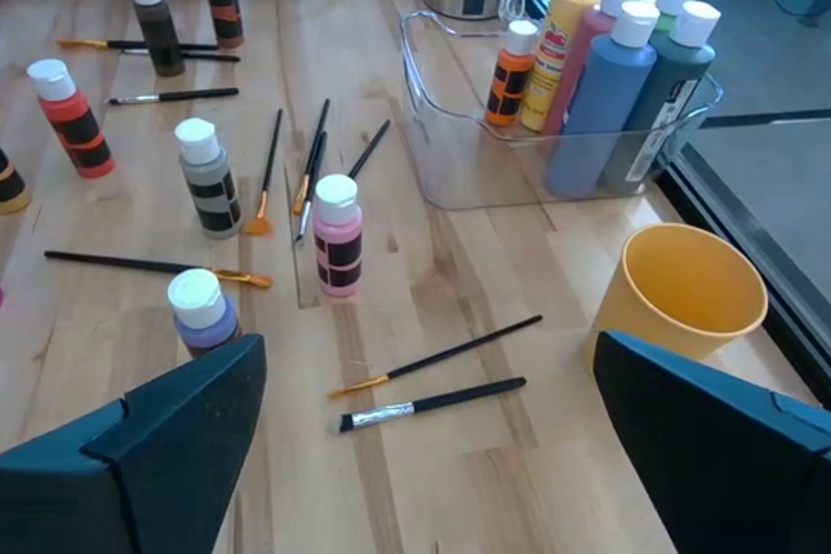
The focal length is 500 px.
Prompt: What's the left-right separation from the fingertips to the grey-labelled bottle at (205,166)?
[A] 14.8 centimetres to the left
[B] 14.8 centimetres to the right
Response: A

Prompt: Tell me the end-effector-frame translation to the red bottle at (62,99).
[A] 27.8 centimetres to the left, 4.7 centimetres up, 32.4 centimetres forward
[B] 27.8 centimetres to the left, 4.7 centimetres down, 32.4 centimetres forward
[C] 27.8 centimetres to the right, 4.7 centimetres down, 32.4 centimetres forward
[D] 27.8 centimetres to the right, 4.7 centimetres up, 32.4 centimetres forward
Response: A

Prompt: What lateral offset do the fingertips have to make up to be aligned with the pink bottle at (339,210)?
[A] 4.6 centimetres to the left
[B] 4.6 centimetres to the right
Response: A

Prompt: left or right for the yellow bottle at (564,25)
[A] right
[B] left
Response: A

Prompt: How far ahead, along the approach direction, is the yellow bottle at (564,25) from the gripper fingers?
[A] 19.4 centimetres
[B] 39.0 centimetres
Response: B

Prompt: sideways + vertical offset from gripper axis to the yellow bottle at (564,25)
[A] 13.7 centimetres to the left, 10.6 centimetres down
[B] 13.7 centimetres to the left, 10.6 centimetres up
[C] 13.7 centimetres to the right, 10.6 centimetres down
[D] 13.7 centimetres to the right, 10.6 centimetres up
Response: D

